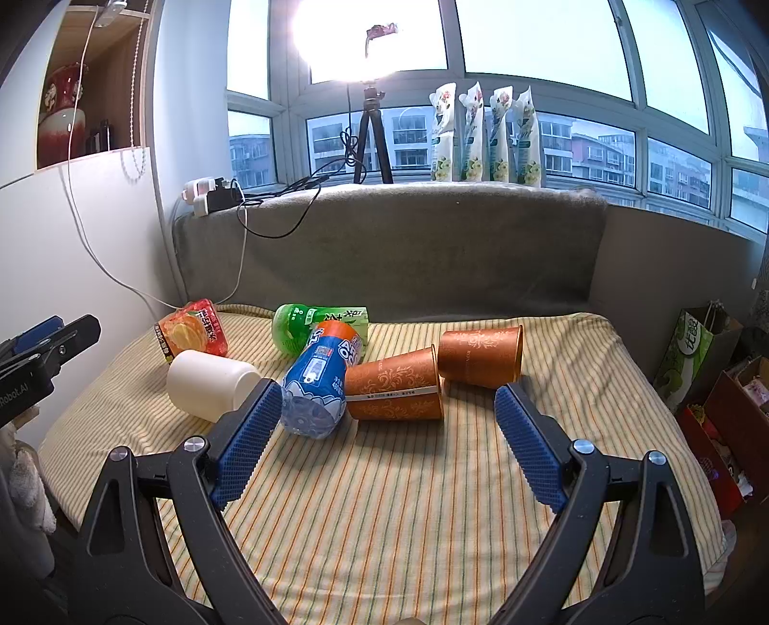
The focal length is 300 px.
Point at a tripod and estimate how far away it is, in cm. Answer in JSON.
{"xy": [379, 141], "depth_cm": 49.1}
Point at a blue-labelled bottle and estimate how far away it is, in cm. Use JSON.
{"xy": [322, 379], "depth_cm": 24.9}
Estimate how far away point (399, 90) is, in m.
0.97
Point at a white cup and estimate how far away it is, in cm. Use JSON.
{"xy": [208, 384], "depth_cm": 24.2}
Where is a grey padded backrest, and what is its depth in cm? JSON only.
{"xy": [384, 240], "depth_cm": 45.7}
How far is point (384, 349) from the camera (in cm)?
38.6
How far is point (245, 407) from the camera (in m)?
0.09
